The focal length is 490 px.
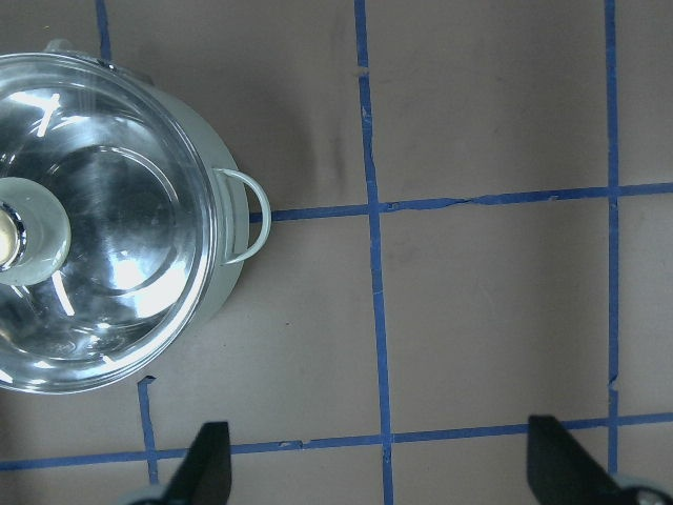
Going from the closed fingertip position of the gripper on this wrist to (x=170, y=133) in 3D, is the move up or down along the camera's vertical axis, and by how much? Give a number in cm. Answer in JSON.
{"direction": "up", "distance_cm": 14.2}

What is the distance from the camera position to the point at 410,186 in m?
0.473

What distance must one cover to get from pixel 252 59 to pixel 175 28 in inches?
3.05

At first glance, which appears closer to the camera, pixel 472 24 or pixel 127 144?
pixel 127 144

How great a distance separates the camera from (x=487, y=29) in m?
0.458

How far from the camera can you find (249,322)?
1.596 feet

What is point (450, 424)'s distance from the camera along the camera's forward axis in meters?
0.501

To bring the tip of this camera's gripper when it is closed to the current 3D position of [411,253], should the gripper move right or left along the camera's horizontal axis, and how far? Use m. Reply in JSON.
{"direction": "right", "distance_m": 0.057}

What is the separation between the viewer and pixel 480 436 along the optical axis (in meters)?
0.503

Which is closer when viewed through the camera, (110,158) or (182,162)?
(182,162)

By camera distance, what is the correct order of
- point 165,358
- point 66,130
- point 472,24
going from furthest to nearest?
1. point 165,358
2. point 472,24
3. point 66,130

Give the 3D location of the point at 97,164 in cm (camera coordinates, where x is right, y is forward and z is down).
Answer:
(-21.3, 42.1, -7.3)

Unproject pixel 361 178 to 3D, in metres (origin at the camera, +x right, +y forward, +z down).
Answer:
(0.018, 0.472, -0.069)

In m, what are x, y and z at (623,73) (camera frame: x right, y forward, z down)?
(0.268, 0.463, -0.169)

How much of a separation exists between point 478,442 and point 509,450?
3.4cm

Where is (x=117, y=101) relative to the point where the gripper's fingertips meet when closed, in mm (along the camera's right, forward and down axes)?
(-175, 193, -167)

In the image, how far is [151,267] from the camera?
1.416ft

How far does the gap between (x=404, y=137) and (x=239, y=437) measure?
0.345 m

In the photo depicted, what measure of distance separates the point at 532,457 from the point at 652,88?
459 mm

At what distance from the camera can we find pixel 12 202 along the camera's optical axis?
0.290 m

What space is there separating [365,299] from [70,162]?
293 mm

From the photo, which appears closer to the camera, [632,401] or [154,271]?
[154,271]

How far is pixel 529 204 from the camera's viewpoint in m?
0.476

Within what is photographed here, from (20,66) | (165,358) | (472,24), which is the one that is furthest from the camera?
(165,358)

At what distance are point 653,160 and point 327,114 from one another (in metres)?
0.321

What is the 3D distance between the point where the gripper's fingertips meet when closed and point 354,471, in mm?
387

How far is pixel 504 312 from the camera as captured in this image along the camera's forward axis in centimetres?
48.8
